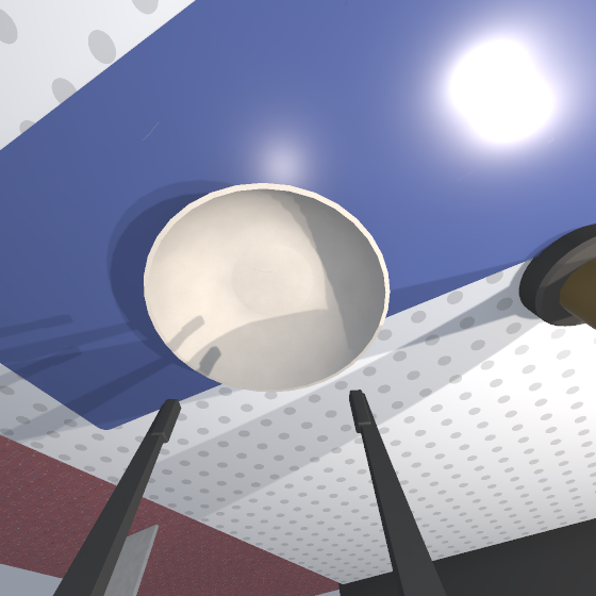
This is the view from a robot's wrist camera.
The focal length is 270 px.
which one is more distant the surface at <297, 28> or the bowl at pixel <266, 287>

bowl at pixel <266, 287>

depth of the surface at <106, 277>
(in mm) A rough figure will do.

225

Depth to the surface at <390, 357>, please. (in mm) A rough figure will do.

287

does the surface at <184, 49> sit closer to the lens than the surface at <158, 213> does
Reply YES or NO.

YES.

